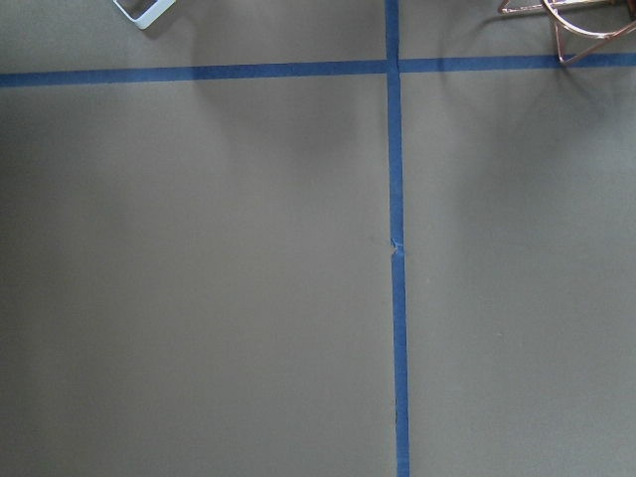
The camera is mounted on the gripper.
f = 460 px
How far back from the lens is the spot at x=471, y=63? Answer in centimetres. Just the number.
34.1
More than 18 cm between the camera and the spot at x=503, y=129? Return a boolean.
true
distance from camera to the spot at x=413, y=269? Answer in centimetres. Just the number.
35.0
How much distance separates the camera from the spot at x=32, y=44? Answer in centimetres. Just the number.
33.9
